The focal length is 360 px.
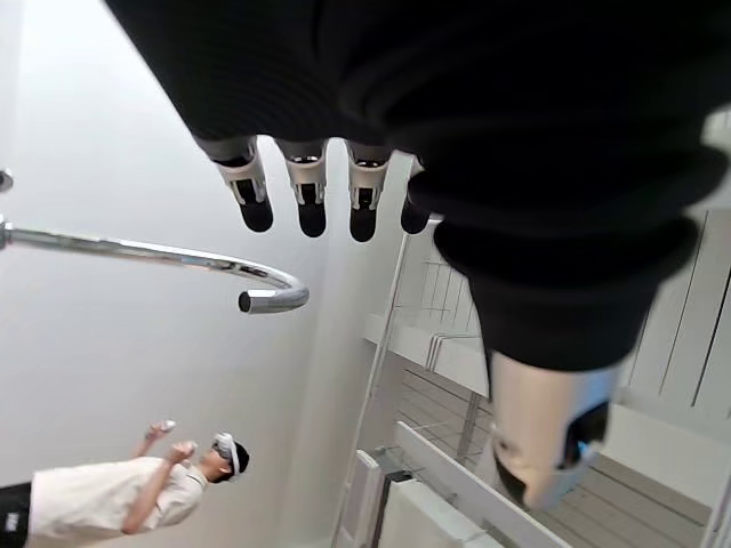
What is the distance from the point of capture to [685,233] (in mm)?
62

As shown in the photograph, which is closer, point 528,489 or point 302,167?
point 528,489

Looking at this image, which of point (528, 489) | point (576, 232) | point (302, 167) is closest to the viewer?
point (576, 232)

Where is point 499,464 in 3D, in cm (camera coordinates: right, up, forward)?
(3.6, -4.9, 10.3)

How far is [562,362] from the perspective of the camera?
0.254 feet

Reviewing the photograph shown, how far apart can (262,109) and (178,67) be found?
16 mm

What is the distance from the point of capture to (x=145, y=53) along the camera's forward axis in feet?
0.214

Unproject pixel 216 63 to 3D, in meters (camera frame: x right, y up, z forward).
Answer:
(-0.029, 0.043, 0.066)

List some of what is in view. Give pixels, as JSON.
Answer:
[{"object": "person", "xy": [103, 497]}]

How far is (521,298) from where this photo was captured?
71 mm

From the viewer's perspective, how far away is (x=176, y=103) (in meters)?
0.077

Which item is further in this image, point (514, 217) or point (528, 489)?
point (528, 489)

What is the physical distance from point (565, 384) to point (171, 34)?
0.343 feet

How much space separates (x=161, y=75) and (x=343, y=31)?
0.117ft

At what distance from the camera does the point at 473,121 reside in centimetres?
5.6

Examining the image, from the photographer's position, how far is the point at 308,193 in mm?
162

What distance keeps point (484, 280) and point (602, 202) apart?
0.081 feet

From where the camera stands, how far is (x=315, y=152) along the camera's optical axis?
0.123 meters
